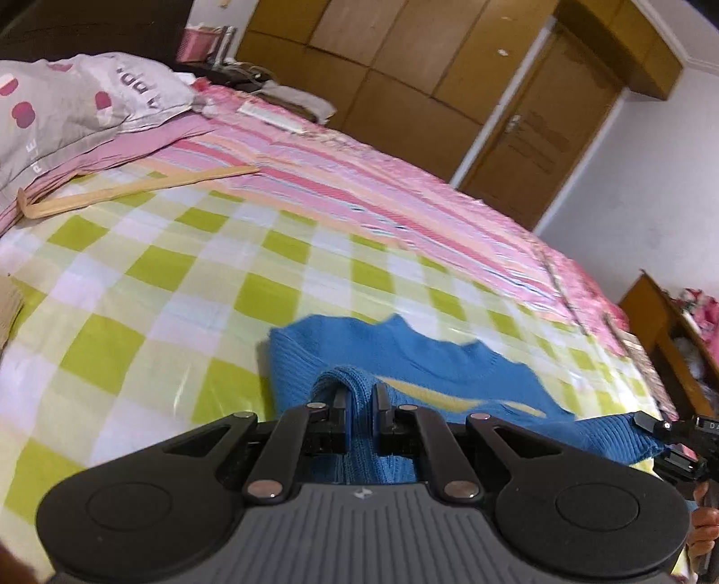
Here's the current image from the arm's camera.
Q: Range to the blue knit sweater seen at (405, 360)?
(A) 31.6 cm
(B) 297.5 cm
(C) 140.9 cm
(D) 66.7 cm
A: (A) 31.6 cm
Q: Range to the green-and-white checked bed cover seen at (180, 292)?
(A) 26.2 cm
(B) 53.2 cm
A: (A) 26.2 cm
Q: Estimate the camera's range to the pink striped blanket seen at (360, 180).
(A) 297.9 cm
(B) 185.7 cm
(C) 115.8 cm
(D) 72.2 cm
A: (D) 72.2 cm
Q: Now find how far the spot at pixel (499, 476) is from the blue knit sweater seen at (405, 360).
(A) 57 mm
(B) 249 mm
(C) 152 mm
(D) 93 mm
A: (B) 249 mm
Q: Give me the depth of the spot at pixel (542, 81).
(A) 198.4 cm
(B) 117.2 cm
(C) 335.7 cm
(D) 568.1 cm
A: (A) 198.4 cm
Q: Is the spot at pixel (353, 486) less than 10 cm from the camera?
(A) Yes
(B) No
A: (A) Yes
